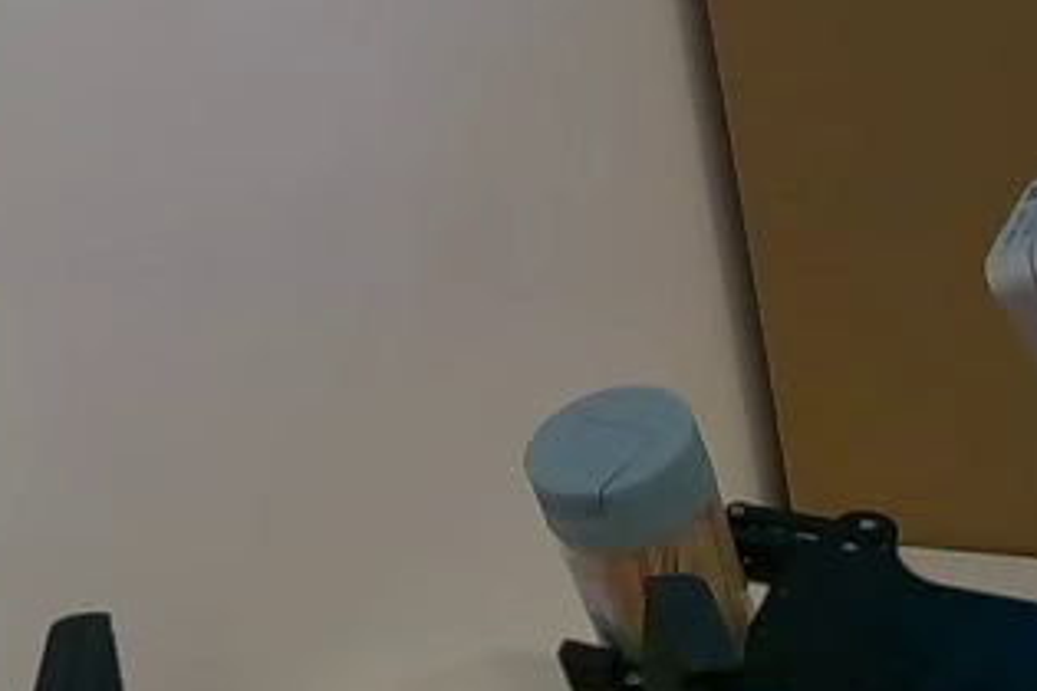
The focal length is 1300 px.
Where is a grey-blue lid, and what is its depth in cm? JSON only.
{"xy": [620, 468], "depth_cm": 35.9}
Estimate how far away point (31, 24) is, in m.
0.502
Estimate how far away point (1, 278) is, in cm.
48.3
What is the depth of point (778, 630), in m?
0.362
